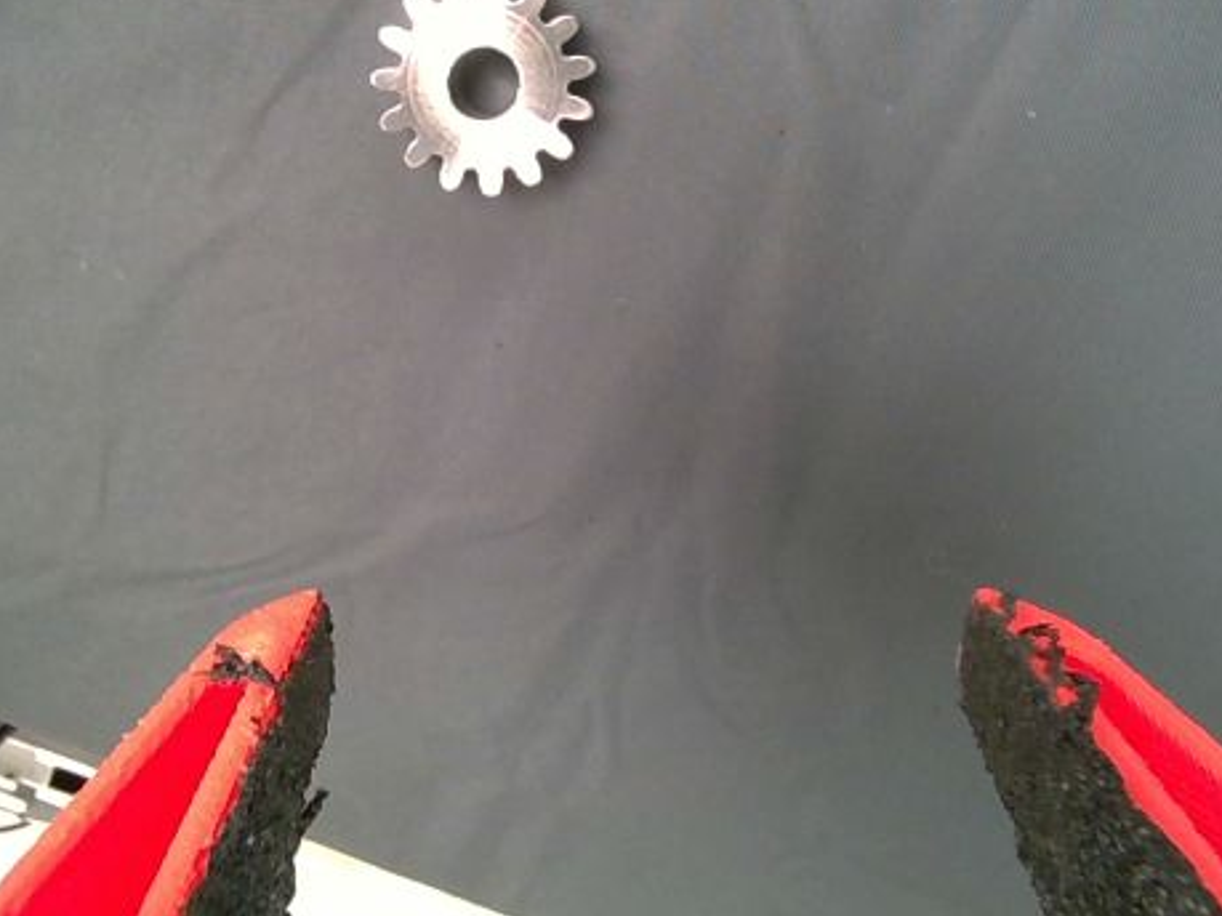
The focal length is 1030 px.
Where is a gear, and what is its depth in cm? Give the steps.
Position in the image: (472, 19)
Edge pixels: (411, 138), (560, 17)
Span in the image = √((560 − 411)² + (138 − 17)²) = 192 px
Actual span ≈ 4.6 cm
Distance = focal length × actual span / span in the image = 1030 × 4.6 / 192 = 24.7 cm
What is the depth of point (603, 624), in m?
0.300
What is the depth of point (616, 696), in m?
0.307
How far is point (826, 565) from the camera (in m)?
0.290
